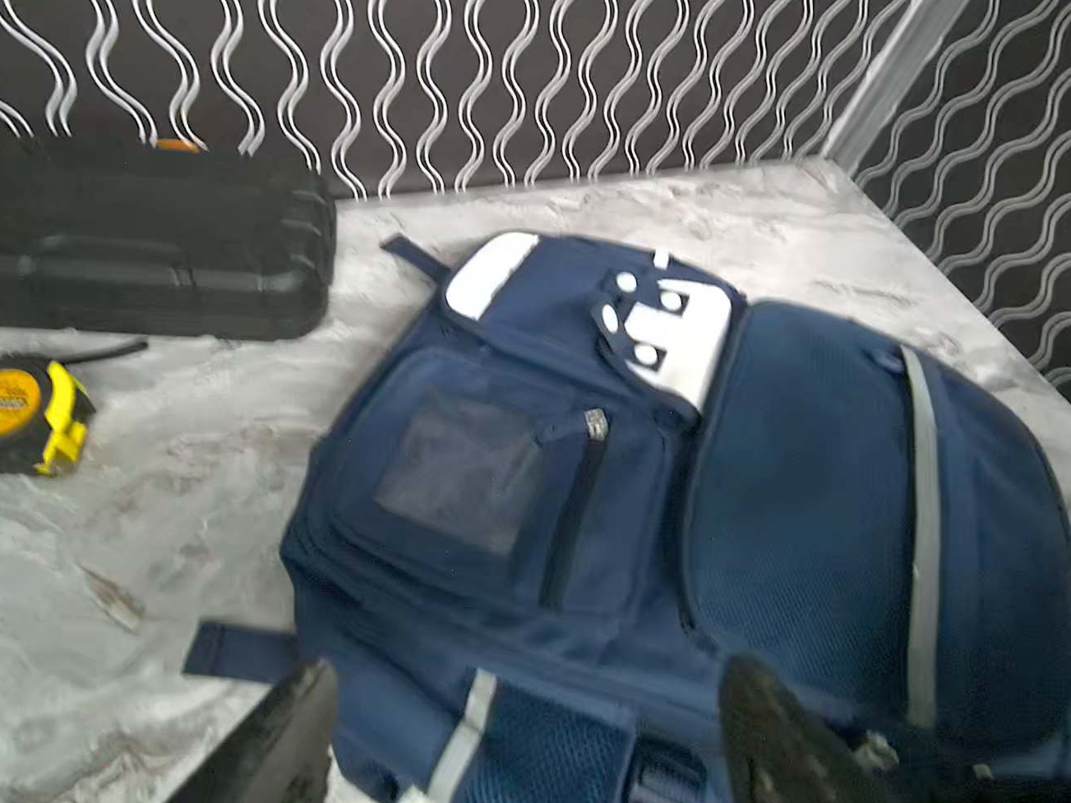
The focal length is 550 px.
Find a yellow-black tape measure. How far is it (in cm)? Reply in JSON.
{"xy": [14, 413], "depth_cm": 32.9}
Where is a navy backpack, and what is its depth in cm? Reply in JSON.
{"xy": [634, 478], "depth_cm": 31.1}
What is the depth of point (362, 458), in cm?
30.7
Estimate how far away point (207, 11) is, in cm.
40.9
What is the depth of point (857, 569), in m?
0.259
